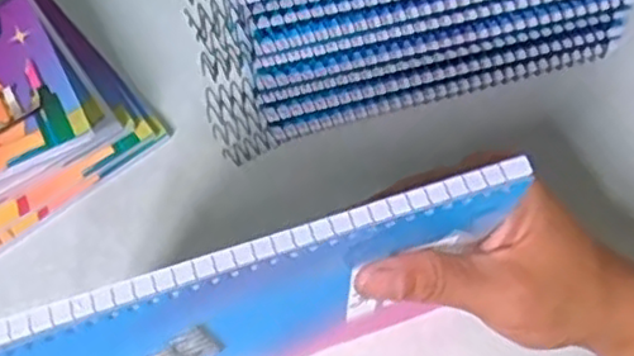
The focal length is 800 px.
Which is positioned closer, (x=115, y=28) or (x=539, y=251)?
(x=539, y=251)

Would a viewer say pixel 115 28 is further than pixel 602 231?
Yes

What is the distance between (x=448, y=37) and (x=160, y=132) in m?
0.16

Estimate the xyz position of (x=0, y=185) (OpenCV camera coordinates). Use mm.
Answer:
(-150, 4, 367)

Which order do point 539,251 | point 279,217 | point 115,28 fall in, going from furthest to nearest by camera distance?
point 115,28 > point 279,217 > point 539,251

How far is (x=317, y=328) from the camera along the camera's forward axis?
32.1cm

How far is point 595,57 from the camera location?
1.456 feet

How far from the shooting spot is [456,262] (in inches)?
11.26

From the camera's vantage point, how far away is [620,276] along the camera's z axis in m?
0.30

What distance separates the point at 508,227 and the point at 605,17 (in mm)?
182

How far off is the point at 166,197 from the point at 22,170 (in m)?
0.07

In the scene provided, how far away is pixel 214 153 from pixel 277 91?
0.05 metres

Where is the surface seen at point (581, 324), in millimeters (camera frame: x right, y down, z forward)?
(95, 53, 293)

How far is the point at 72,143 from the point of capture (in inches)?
14.70

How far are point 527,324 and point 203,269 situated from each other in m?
0.12

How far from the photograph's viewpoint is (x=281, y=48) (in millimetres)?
376

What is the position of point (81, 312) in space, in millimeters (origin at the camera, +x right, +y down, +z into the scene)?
(-69, 40, 230)

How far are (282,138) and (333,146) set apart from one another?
1.07 inches

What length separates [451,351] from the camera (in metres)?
0.37

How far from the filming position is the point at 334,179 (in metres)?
0.42

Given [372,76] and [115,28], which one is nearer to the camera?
[372,76]

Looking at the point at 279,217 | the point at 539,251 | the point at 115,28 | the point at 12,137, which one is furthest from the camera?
the point at 115,28

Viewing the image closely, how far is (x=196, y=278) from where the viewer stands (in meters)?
0.23
